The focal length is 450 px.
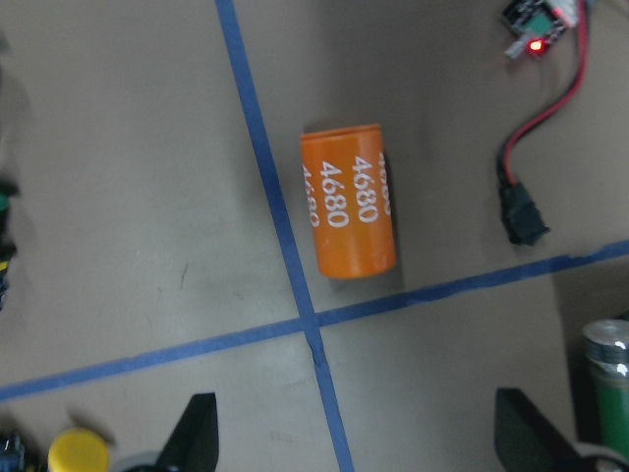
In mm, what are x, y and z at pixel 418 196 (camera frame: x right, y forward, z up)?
(62, 282, 24)

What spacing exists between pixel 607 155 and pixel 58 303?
35.8cm

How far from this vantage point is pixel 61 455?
0.992 ft

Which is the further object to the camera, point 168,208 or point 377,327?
point 377,327

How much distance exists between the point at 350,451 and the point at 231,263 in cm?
15.7

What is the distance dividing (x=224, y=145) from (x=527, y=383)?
252 millimetres

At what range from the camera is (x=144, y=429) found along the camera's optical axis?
30.8 cm

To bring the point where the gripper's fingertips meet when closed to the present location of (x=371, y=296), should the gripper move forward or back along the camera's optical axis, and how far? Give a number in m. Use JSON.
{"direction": "forward", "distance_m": 0.134}

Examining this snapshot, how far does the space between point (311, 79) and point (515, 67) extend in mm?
121

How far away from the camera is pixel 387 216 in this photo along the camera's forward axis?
0.257m

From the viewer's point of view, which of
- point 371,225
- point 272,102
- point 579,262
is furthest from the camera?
point 579,262

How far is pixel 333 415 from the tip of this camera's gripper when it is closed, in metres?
0.163

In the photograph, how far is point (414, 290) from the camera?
294 mm

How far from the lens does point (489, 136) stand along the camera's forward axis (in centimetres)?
27.6

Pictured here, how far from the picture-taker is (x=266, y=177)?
0.909 ft

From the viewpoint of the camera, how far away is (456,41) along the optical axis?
0.866 ft

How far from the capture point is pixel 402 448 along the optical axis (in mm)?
317

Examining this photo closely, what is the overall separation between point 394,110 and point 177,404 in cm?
23.6

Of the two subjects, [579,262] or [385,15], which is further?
[579,262]

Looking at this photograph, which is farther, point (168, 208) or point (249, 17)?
point (168, 208)

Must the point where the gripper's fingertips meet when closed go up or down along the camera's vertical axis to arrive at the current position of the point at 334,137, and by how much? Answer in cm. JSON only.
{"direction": "up", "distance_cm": 10.9}

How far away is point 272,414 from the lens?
30.8cm

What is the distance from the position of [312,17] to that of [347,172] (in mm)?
96

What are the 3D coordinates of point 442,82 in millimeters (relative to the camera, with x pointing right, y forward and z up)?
(73, 268, 90)

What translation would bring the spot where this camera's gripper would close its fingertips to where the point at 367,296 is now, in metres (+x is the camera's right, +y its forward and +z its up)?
(0.019, 0.134, 0.019)

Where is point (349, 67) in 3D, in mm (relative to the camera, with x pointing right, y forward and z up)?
(18, 265, 98)

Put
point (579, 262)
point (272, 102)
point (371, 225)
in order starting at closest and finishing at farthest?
1. point (371, 225)
2. point (272, 102)
3. point (579, 262)
